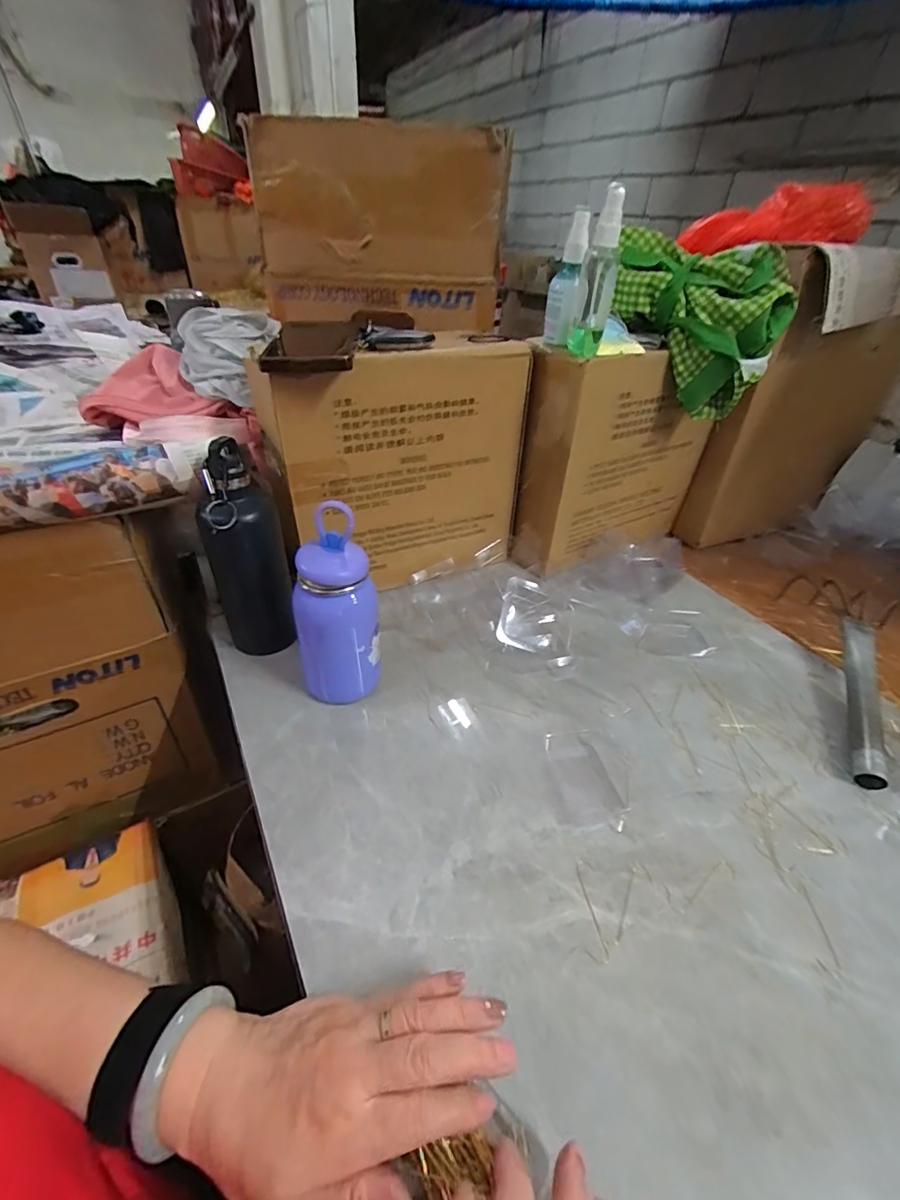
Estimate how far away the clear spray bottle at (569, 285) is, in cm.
50.2
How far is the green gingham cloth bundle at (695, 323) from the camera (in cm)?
55.4
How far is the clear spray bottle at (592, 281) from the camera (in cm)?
47.4
